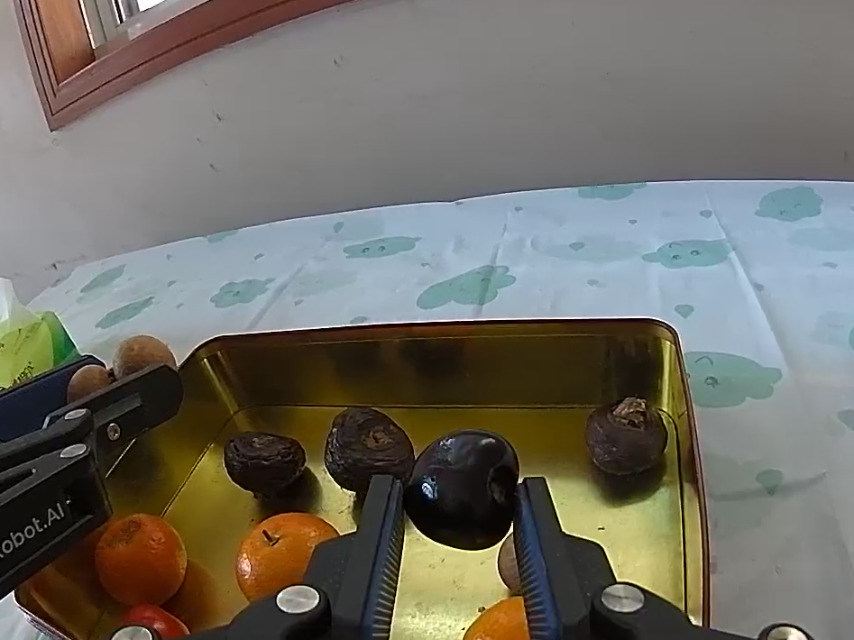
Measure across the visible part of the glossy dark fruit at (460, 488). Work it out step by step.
Actual size: about 2.7 cm
Endpoints: (455, 548), (467, 429)
Size in pixels = sqrt((467 - 455)^2 + (548 - 429)^2) = 120 px
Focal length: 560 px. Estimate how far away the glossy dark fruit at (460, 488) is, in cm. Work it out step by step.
Distance = focal length * actual size / size in pixels = 560 * 2.7 / 120 = 12.6 cm
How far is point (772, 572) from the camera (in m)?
0.162
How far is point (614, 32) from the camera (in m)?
0.485
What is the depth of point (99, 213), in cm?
79.5
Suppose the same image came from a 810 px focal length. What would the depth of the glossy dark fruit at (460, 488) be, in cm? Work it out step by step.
Distance = focal length * actual size / size in pixels = 810 * 2.7 / 120 = 18.2 cm
